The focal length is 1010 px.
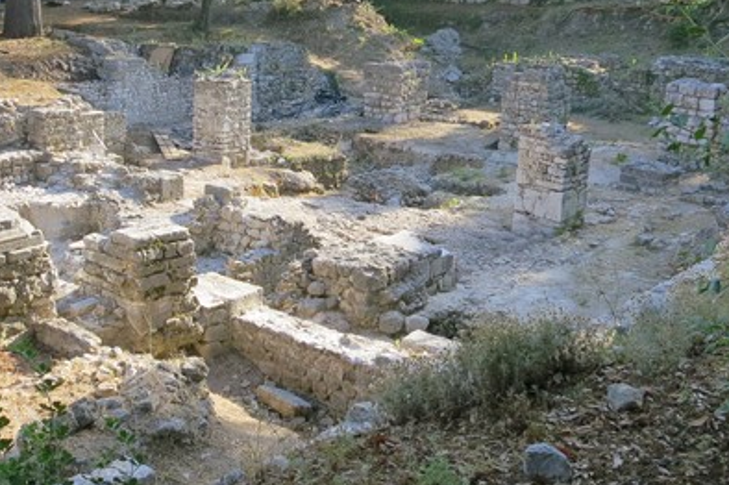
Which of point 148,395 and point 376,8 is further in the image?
point 376,8

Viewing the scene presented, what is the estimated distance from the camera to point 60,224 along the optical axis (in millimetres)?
13442

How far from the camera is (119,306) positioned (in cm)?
960

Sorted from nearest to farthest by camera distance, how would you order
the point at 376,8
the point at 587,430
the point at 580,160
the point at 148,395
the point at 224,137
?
the point at 587,430 → the point at 148,395 → the point at 580,160 → the point at 224,137 → the point at 376,8

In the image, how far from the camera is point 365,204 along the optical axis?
15569 millimetres

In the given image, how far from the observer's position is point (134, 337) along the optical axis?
9.51 m

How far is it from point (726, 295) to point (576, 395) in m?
3.03

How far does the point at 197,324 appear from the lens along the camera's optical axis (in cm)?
987

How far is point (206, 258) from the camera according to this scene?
44.1 ft

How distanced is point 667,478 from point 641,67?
74.7 ft

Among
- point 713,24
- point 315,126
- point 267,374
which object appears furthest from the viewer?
point 713,24

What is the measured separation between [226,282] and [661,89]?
16.0m

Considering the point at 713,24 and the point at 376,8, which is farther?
the point at 376,8

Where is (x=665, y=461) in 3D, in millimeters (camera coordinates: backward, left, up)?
(-4649, -1282, -944)

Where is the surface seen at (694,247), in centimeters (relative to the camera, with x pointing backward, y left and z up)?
(-1295, -396, -4)

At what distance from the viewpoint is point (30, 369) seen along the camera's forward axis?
863 cm

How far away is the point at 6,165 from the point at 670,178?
10.8 metres

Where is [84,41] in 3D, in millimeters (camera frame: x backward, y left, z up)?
(-23084, 6644, 4773)

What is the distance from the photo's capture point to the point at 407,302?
10982 millimetres

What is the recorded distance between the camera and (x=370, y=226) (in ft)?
45.9

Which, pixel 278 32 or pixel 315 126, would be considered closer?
pixel 315 126

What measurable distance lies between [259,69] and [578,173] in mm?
12919

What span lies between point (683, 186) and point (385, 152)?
18.4 ft
